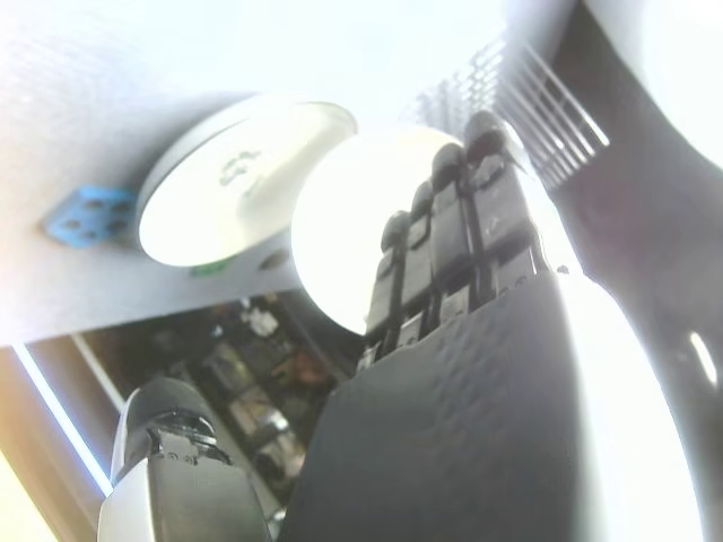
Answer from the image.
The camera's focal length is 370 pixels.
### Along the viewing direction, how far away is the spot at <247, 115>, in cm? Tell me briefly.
Close to 20.2 centimeters.

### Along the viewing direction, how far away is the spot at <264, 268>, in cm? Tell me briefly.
Close to 54.3 centimeters.

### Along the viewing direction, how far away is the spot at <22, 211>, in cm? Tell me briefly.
Close to 19.4 centimeters.

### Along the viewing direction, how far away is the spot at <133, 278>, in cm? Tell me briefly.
Close to 33.1 centimeters.

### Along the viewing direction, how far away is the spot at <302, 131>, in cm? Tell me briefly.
Close to 28.2 centimeters.

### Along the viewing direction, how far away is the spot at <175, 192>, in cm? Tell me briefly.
Close to 23.9 centimeters.

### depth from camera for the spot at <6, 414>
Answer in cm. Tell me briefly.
Somewhere near 41.6 centimeters.

